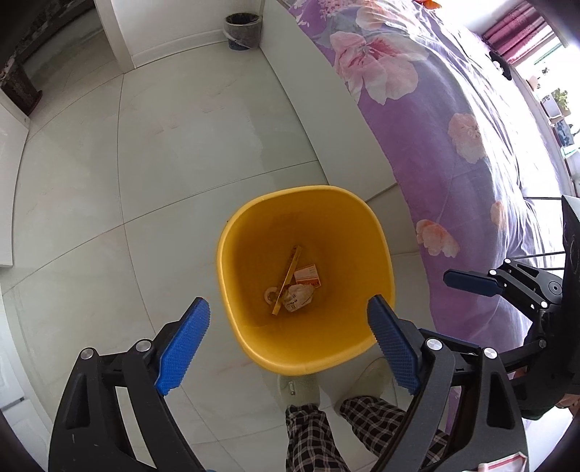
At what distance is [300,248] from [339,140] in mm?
303

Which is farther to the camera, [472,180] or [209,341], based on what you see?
[209,341]

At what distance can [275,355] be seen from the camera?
24.9 centimetres

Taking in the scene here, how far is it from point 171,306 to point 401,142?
0.657 m

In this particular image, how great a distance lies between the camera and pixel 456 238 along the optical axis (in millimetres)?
248

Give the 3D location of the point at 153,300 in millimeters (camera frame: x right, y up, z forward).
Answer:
(-391, -175, 537)

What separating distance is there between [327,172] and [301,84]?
30.2 cm

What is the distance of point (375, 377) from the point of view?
57.6cm

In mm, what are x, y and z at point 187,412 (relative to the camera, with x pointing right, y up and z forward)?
(-323, -553, 494)

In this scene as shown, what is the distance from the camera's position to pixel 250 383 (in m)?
0.552

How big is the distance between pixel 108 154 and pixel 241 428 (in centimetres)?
103.9

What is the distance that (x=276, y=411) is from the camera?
54.8cm

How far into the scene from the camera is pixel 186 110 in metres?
0.635

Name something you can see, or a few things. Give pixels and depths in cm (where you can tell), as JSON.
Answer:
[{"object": "small dark waste basket", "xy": [243, 31]}, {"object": "long yellow stick", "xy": [288, 279], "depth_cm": 44.6}, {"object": "yellow bin", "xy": [377, 254], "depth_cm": 28.5}, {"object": "crumpled snack bag", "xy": [298, 297], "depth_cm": 43.5}, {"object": "small ring", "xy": [270, 294]}, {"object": "purple flowered cover", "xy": [452, 120], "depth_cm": 21.9}]

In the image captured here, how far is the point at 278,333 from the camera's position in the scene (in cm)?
35.5

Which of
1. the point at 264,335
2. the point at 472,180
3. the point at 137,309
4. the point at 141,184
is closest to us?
the point at 472,180

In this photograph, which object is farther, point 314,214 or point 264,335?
point 314,214

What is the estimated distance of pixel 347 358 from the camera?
0.796ft
